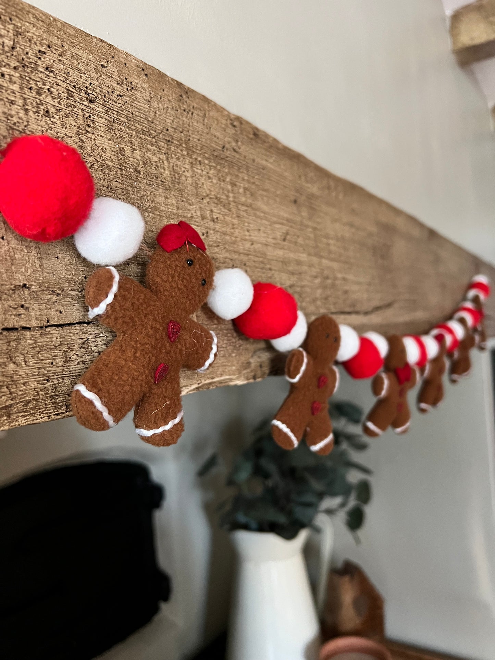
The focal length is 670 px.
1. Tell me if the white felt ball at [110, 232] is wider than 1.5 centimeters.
Yes
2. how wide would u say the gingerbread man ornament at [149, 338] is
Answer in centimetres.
5.4
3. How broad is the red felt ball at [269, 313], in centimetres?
3.0
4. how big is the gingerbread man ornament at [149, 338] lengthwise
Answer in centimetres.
8.9
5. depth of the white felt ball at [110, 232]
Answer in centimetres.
26.2
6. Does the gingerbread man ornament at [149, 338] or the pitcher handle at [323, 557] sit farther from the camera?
pitcher handle
